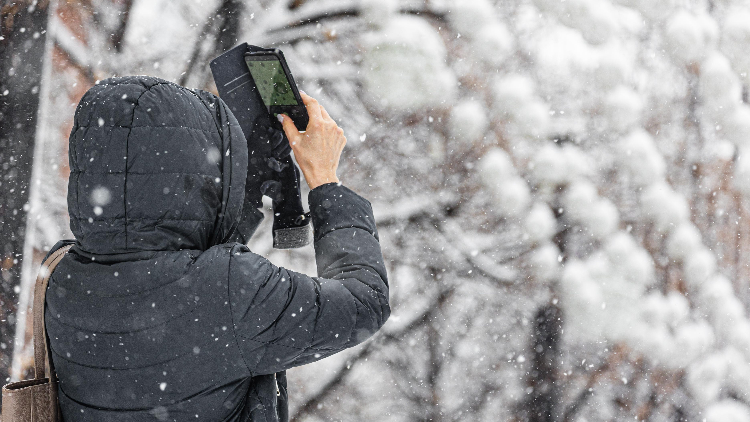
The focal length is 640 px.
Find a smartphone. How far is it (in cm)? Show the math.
Position in the image: (277, 86)
Edges: (255, 52), (304, 129)
Apparent size = sqrt((304 - 255)**2 + (129 - 52)**2) = 91 px
Physical size ~ 17.2 cm
Depth = focal length * physical size / apparent size = 640 * 17.2 / 91 = 121.0 cm
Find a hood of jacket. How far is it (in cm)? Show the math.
Position in the image: (154, 167)
Edges: (69, 155), (244, 182)
Apparent size = sqrt((244 - 69)**2 + (182 - 155)**2) = 177 px
Physical size ~ 24.9 cm
Depth = focal length * physical size / apparent size = 640 * 24.9 / 177 = 90.0 cm
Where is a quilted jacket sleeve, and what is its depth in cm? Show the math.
Position in the image: (307, 300)
Edges: (247, 363), (373, 218)
Apparent size = sqrt((373 - 247)**2 + (363 - 218)**2) = 192 px
Physical size ~ 27.9 cm
Depth = focal length * physical size / apparent size = 640 * 27.9 / 192 = 93.0 cm
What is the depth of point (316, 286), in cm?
94.0
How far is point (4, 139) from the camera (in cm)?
170.9
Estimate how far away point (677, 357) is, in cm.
172.6
